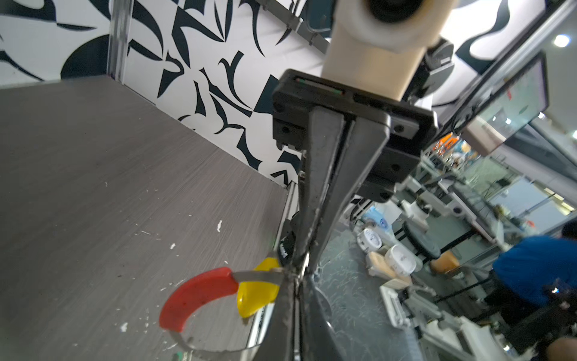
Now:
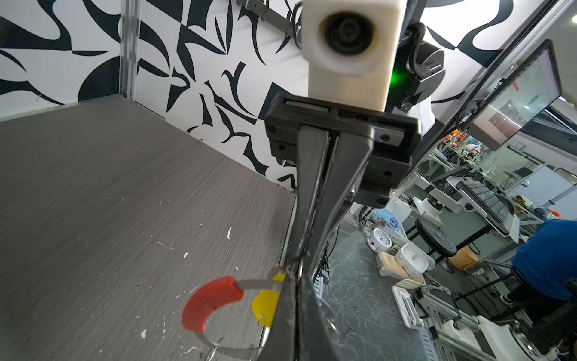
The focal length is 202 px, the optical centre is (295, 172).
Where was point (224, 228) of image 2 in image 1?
[214, 221]
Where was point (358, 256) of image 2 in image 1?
[349, 255]
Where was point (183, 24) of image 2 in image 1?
[180, 7]
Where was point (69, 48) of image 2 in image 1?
[54, 19]
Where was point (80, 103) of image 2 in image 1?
[63, 80]
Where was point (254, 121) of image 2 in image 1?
[250, 113]
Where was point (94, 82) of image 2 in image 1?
[79, 60]
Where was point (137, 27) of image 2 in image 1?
[130, 5]
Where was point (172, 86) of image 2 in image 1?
[165, 71]
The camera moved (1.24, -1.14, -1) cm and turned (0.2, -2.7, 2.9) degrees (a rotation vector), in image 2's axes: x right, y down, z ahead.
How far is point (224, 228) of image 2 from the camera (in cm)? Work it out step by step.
In image 1: (214, 221)
Lens distortion: small
Without the rotation = (214, 221) rotated by (-0.2, 2.7, -2.9) degrees = (227, 225)
Shift in x = 227 - 224 = 3 px, too small to triangulate
Depth by eye ~ 52.7 cm
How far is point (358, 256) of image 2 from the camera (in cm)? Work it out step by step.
In image 1: (349, 255)
Lens distortion: small
Without the rotation = (349, 255) rotated by (-0.2, 2.7, -2.9) degrees = (364, 254)
Shift in x = 364 - 358 = 6 px, too small to triangulate
Depth by eye ~ 69.6 cm
